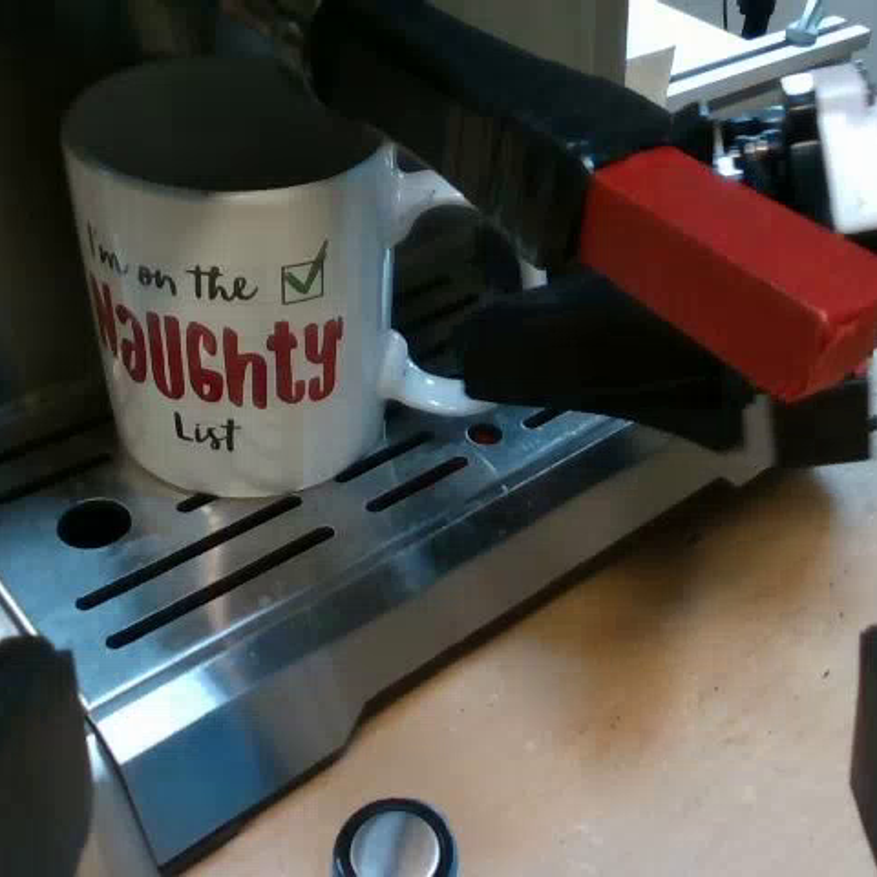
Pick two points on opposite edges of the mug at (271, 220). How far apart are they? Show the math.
Actual span ≈ 11.5 cm
Edge pixels: (243, 58), (317, 482)
Apparent span = √((317 − 243)² + (482 − 58)²) = 430 px
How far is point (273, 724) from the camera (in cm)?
27.8
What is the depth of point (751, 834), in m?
0.306
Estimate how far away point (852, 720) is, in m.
0.344
